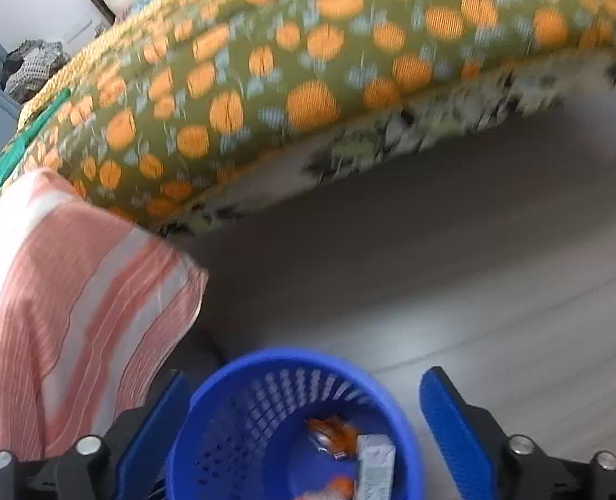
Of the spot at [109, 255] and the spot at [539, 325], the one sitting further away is the spot at [539, 325].
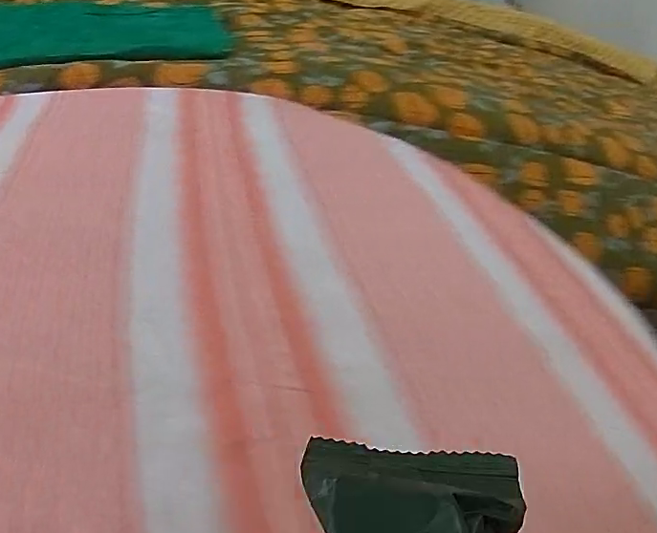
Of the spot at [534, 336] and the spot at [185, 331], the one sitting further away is the spot at [534, 336].
